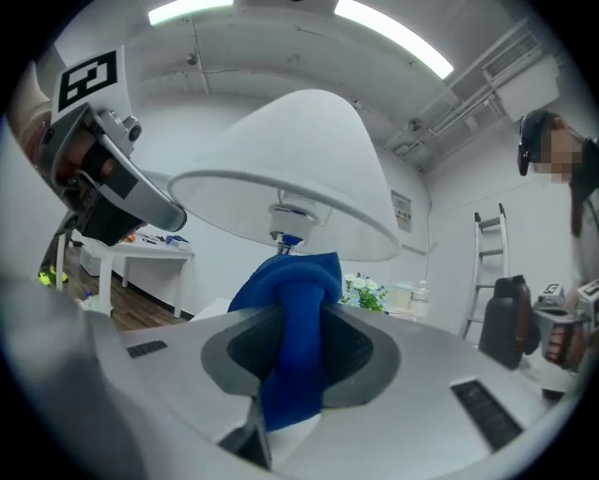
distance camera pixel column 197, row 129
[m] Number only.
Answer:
1.40
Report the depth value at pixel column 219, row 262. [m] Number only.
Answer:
1.35
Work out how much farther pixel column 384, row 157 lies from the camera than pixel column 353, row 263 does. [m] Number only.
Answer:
0.27
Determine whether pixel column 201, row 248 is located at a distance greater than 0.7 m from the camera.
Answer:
Yes.
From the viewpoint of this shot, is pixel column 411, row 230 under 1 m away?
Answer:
No.
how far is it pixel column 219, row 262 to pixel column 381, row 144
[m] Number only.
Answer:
2.91
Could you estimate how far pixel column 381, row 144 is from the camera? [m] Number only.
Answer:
1.95
